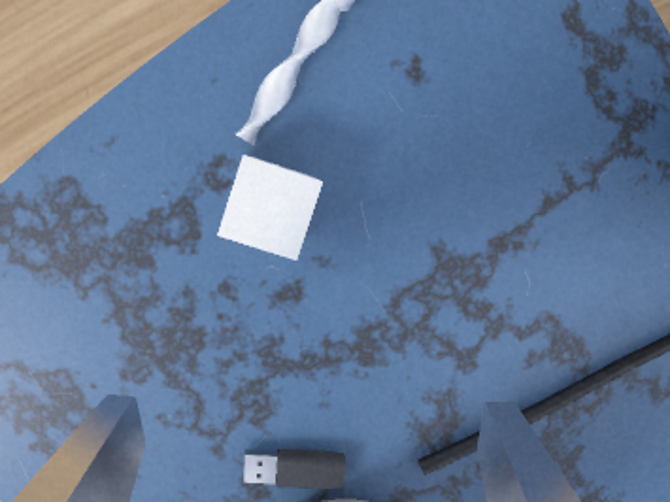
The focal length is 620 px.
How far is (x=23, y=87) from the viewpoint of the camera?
0.19 metres

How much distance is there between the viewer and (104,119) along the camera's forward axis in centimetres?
19.7

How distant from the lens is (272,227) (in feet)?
0.61

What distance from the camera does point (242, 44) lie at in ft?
0.65

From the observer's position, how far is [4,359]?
0.21 metres

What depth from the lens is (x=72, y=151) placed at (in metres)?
0.20

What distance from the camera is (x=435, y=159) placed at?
0.701 feet

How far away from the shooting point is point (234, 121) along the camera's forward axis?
0.666 ft
